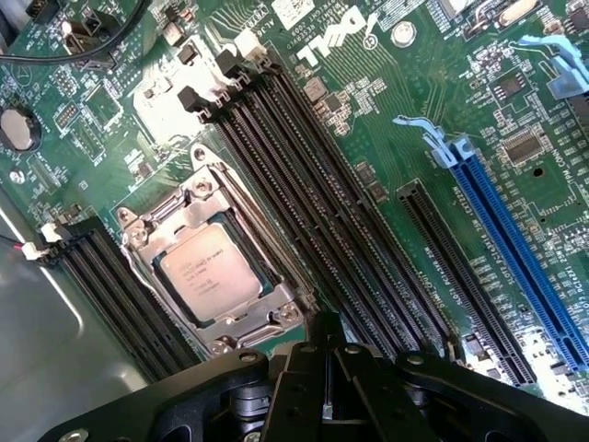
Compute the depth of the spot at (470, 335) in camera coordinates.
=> 150 mm or so.
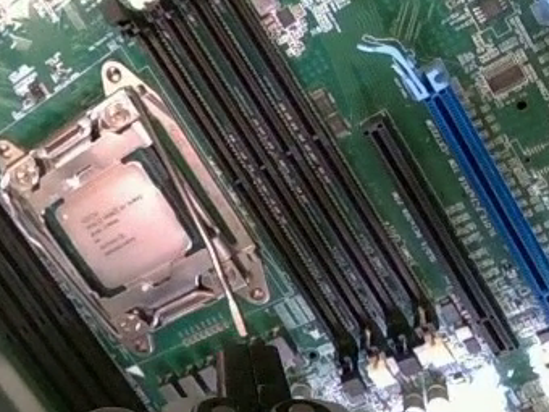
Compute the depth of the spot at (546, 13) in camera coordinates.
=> 183 mm or so.
